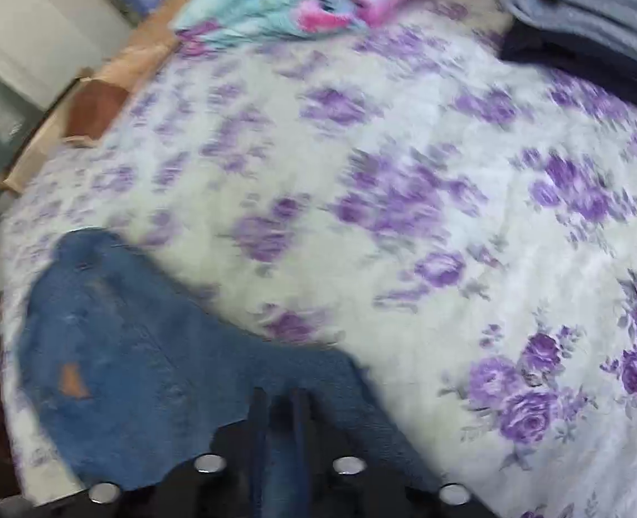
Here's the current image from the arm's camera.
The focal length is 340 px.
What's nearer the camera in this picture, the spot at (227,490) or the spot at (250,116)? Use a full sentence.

Depth-wise, of the spot at (227,490) and the spot at (250,116), the nearer is the spot at (227,490).

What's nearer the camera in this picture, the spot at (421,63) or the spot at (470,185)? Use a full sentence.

Depth-wise, of the spot at (421,63) and the spot at (470,185), the nearer is the spot at (470,185).

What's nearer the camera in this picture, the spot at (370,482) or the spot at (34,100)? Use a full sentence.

Depth-wise, of the spot at (370,482) and the spot at (34,100), the nearer is the spot at (370,482).

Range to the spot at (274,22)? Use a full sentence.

Looking through the camera, the spot at (274,22) is about 33.0 cm away.

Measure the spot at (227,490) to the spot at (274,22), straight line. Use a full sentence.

Going straight from the spot at (227,490) to the spot at (274,22) covers 42.7 cm.

